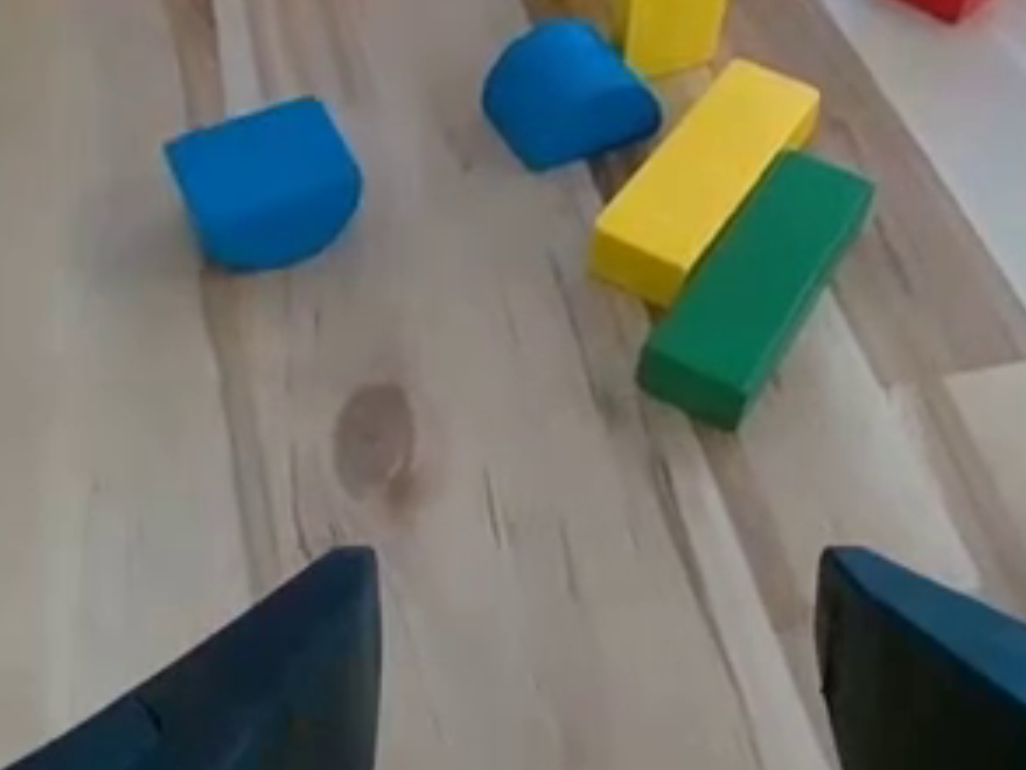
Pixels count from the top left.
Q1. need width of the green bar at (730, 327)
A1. 1.0 inches

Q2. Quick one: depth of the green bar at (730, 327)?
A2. 9.5 inches

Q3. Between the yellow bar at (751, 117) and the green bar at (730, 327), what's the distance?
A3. 2.7 inches

